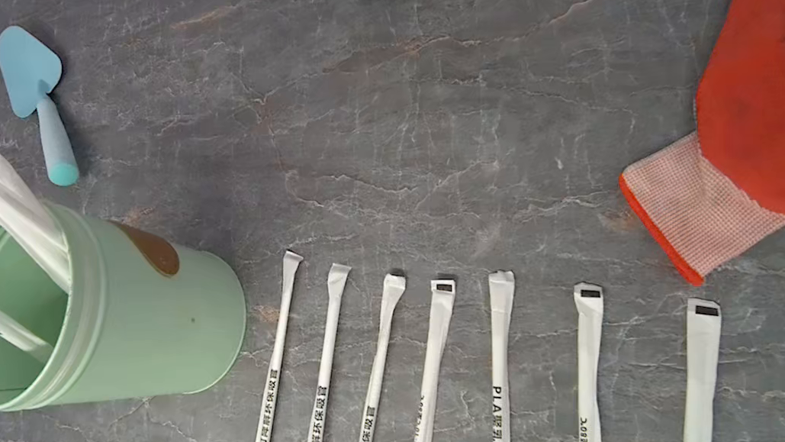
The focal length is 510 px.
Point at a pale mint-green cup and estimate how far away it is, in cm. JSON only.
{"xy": [147, 329], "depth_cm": 29.9}
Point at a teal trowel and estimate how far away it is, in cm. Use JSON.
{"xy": [30, 66], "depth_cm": 52.8}
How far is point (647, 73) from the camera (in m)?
0.305
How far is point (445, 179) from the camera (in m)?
0.345
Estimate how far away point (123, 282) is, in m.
0.283
